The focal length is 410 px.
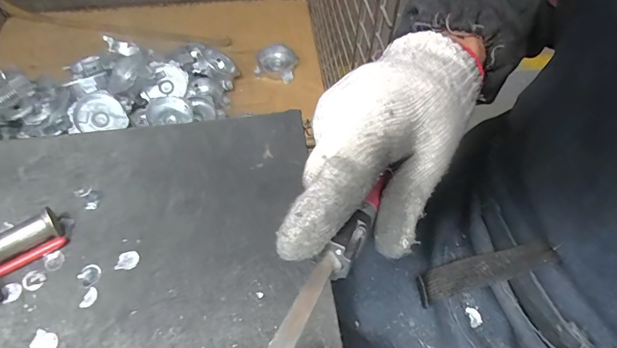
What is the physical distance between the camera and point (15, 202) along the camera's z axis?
351mm

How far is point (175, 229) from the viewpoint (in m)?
0.337

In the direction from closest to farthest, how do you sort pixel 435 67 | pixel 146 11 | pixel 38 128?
1. pixel 435 67
2. pixel 38 128
3. pixel 146 11

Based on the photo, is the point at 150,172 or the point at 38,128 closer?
the point at 150,172

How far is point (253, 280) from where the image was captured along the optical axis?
31.2 centimetres

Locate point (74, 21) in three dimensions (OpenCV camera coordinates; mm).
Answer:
(-850, -553, 1483)

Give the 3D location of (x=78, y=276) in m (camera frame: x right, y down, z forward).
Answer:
(-0.176, 0.078, 0.312)

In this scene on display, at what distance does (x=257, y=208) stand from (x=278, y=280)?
0.065 meters

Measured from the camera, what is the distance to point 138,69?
4.027 ft

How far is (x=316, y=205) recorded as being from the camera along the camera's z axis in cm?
19.3

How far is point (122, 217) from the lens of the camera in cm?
34.2

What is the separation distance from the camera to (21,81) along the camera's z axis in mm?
1036

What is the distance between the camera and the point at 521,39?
293mm

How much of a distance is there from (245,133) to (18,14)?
5.188 feet

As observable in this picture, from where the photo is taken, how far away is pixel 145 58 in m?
1.239

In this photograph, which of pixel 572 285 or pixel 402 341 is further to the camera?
pixel 402 341

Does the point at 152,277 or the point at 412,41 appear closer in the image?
the point at 412,41

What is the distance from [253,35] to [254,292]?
135.1 cm

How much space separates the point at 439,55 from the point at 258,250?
19.6 cm

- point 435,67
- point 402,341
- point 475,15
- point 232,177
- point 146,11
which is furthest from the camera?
point 146,11

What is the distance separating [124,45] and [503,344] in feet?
4.412

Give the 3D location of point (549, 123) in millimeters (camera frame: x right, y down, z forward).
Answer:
(156, -33, 264)

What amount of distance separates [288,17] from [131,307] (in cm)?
147.9
